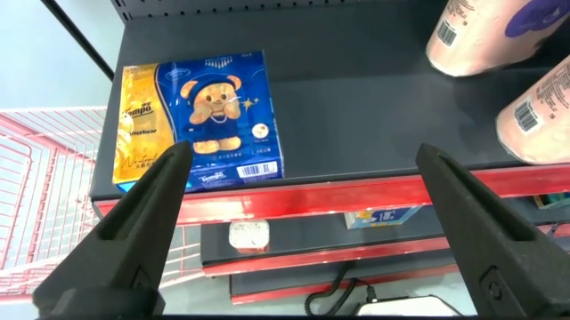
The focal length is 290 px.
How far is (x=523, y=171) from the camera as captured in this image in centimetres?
31.5

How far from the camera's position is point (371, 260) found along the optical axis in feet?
3.472

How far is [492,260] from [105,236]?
0.349 feet

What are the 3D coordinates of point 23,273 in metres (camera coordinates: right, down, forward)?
(-0.486, 0.205, 0.532)

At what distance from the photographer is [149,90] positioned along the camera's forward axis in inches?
11.77

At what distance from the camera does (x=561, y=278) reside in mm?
67

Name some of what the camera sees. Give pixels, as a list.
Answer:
- red wire cart (36, 204)

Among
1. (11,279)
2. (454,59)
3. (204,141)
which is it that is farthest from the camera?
(11,279)

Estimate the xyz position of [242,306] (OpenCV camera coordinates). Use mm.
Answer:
(-159, 540, 1089)

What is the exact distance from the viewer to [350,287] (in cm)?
104.1

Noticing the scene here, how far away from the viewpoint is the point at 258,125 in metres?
0.277

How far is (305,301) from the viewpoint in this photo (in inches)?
42.85

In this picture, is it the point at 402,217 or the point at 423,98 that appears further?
the point at 402,217

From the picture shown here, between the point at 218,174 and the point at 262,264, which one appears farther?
the point at 262,264

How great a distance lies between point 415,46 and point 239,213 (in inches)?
12.64

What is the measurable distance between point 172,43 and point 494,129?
1.385ft

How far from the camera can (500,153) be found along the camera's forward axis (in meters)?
0.319

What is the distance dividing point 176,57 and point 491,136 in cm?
40.0
